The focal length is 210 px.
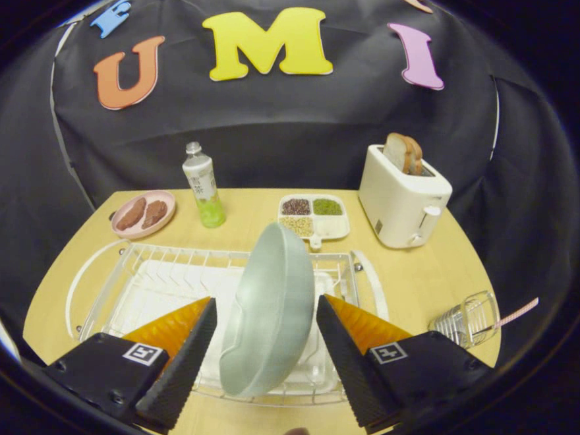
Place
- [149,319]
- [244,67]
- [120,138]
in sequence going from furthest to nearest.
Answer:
[120,138] → [244,67] → [149,319]

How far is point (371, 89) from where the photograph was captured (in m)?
0.475

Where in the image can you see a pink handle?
(520, 311)

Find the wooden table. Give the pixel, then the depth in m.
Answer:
[420,272], 0.375 m

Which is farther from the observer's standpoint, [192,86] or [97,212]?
[97,212]

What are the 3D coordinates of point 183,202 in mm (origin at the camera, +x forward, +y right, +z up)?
(589, -322, 53)

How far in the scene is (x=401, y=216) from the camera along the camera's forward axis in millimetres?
367

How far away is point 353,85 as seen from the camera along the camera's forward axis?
1.550ft

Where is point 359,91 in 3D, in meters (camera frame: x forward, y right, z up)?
(0.483, 0.213, 0.415)

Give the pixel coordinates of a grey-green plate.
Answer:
[269,311]

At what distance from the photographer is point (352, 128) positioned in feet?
1.862

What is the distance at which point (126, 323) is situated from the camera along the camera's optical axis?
0.242 metres

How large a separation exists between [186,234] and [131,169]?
1.505 feet

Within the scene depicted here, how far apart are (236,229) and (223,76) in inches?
19.65

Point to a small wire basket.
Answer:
(464, 319)

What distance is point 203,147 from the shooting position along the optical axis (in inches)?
23.74

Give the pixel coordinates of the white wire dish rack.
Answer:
(109, 288)

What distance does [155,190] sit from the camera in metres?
0.587

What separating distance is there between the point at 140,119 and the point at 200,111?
0.222 meters

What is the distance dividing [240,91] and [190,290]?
58.6cm

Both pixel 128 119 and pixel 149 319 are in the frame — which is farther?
pixel 128 119

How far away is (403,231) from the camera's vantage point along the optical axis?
0.384 metres
